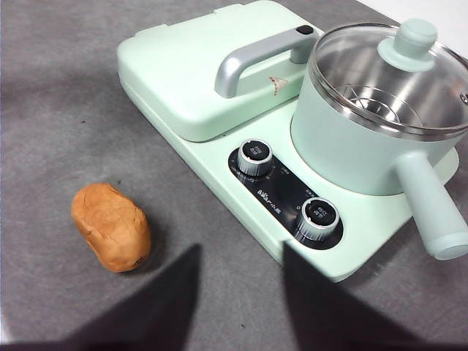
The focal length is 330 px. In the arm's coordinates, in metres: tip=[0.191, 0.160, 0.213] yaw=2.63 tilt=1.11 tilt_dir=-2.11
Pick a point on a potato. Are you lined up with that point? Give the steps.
Potato: at (112, 224)
Where the gripper would land, going straight down: below the image
Offset right in the image ≈ -0.101 m
Offset up in the image ≈ 0.099 m
Image right, in the arm's axes = (cos(yaw), sin(yaw)) = (cos(2.63), sin(2.63)) = (-0.872, 0.490)
Image up, in the arm's axes = (-sin(yaw), cos(yaw)) = (-0.490, -0.872)
Move = offset right × image right + offset up × image up = -0.101 × (-0.872, 0.490) + 0.099 × (-0.490, -0.872) = (0.040, -0.136) m
Target = tip + move = (0.191, 0.160) + (0.040, -0.136) = (0.231, 0.024) m
Distance to move = √(0.040² + (-0.136)²) = 0.142 m
Lined up (within 0.02 m)? 0.142 ≥ 0.02, so no
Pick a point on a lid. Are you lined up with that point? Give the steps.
Lid: at (398, 83)
Where the gripper would land, going straight down: below the image
Offset right in the image ≈ 0.137 m
Offset up in the image ≈ 0.186 m
Image right, in the arm's axes = (cos(yaw), sin(yaw)) = (cos(2.63), sin(2.63)) = (-0.872, 0.490)
Image up, in the arm's axes = (-sin(yaw), cos(yaw)) = (-0.490, -0.872)
Move = offset right × image right + offset up × image up = 0.137 × (-0.872, 0.490) + 0.186 × (-0.490, -0.872) = (-0.211, -0.095) m
Target = tip + move = (0.191, 0.160) + (-0.211, -0.095) = (-0.020, 0.065) m
Distance to move = √((-0.211)² + (-0.095)²) = 0.231 m
Lined up (within 0.02 m)? 0.231 ≥ 0.02, so no
